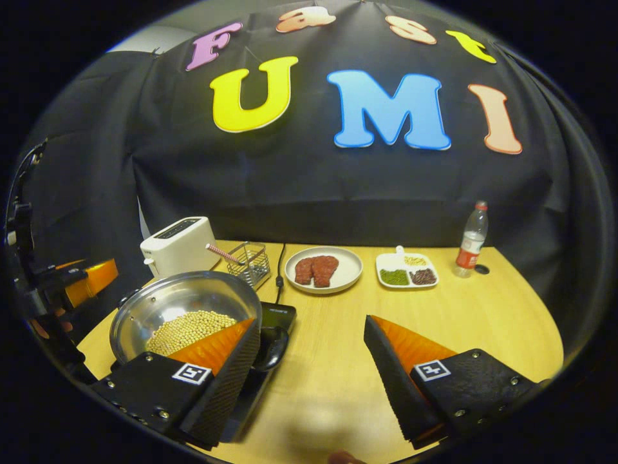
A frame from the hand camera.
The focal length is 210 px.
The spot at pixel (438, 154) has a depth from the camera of 50.0 cm.
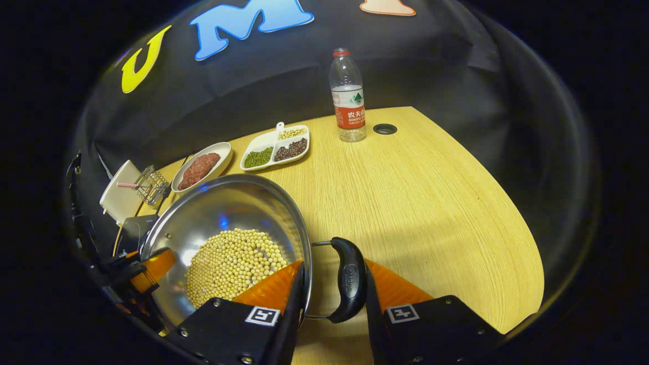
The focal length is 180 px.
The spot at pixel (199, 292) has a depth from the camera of 16.0 cm.
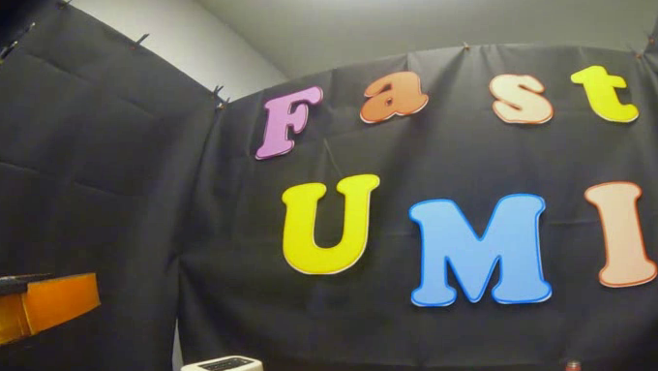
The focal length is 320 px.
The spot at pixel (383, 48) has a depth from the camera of 265.9 cm.
